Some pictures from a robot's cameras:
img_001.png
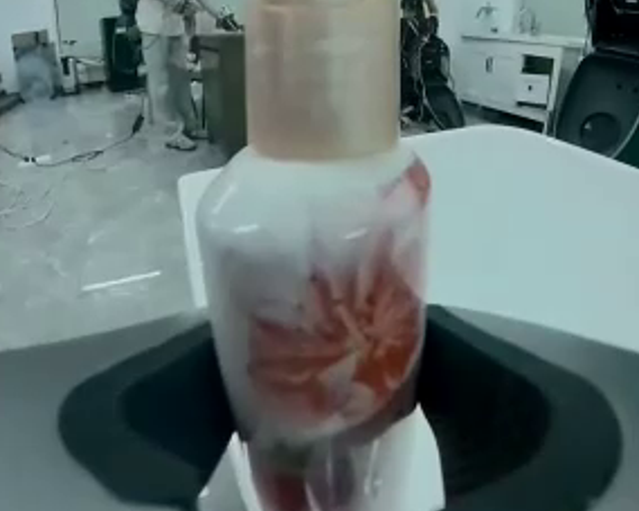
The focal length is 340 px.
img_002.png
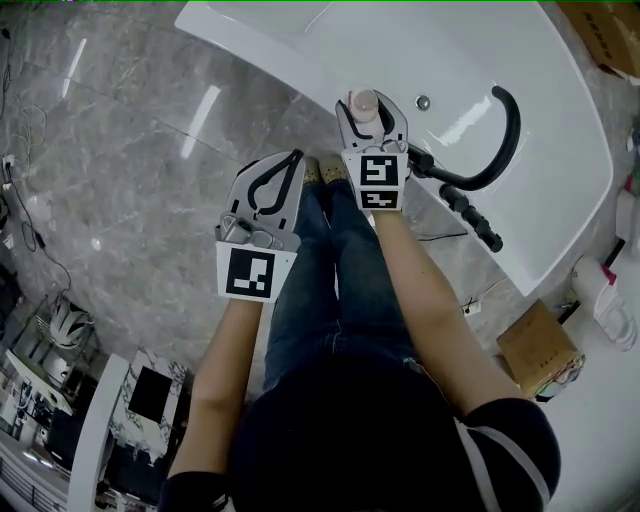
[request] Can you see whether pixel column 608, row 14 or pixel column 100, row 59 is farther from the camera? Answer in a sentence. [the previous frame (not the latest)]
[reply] Of pixel column 608, row 14 and pixel column 100, row 59, the one farther from the camera is pixel column 100, row 59.
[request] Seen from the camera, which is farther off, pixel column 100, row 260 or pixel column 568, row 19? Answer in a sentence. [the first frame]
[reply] As for pixel column 100, row 260 and pixel column 568, row 19, the farther away is pixel column 568, row 19.
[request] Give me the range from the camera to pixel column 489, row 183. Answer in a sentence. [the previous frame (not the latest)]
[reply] Pixel column 489, row 183 lies at roughly 0.69 m from the camera.
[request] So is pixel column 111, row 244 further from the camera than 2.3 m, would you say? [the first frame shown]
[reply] no
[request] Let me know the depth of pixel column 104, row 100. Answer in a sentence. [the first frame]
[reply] The image puts pixel column 104, row 100 at a depth of 3.77 m.
